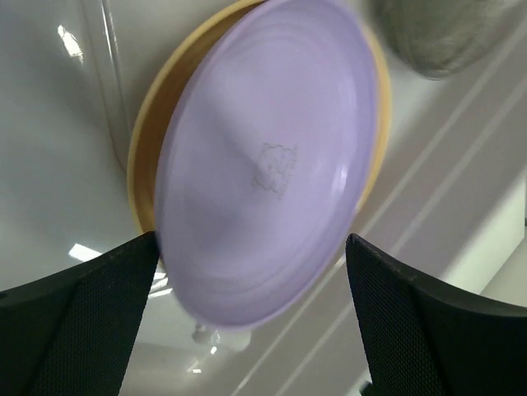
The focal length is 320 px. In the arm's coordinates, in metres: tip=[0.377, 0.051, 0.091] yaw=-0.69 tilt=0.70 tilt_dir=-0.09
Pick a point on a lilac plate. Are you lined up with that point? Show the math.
Lilac plate: at (269, 139)
Where the gripper would land if lowered straight down: (213, 204)
Gap right in the picture ≈ 0.042 m
Gap up in the picture ≈ 0.026 m
Picture right, in the arm's axes = (cos(yaw), sin(yaw)) = (cos(-0.69), sin(-0.69)) = (0.771, -0.637)
Picture up, in the arm's axes = (-sin(yaw), cos(yaw)) = (0.637, 0.771)
Move = gap right × picture right + gap up × picture up = 0.042 × (0.771, -0.637) + 0.026 × (0.637, 0.771) = (0.049, -0.007) m
Goal = tip + move = (0.377, 0.051) + (0.049, -0.007) = (0.426, 0.044) m
Distance to move = √(0.049² + (-0.007)²) = 0.049 m
Lined up (within 0.02 m)? 0.049 ≥ 0.02, so no
